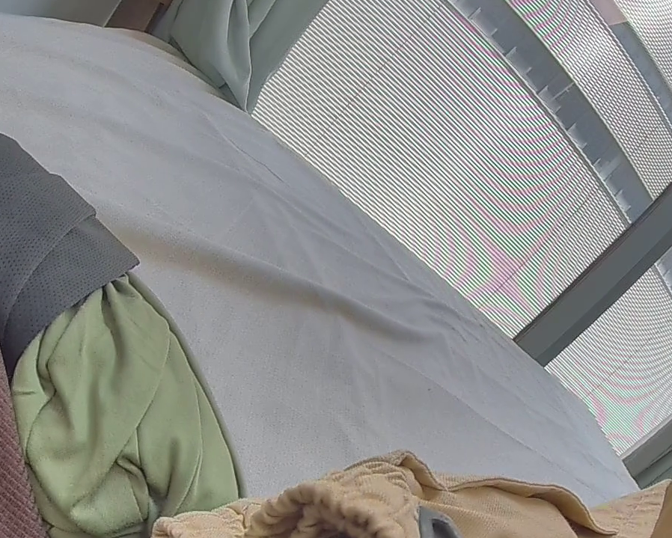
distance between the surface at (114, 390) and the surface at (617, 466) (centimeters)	130.8
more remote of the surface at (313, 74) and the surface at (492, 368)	surface at (313, 74)
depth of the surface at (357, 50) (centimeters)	96.9
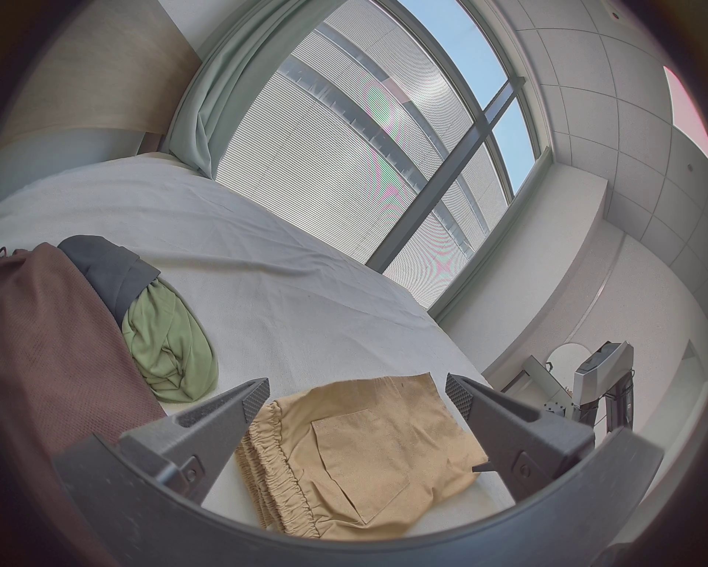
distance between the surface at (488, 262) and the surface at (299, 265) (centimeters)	206.0
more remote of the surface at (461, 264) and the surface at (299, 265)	surface at (461, 264)
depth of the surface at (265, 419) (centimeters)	12.9
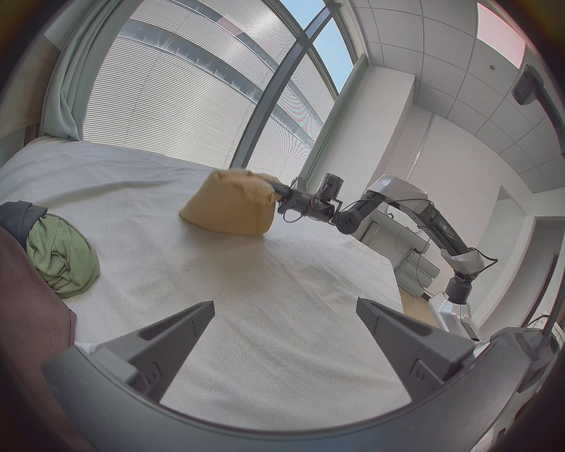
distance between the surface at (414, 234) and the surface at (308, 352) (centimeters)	247.3
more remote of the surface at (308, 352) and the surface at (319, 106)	surface at (319, 106)
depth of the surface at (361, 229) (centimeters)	234.3
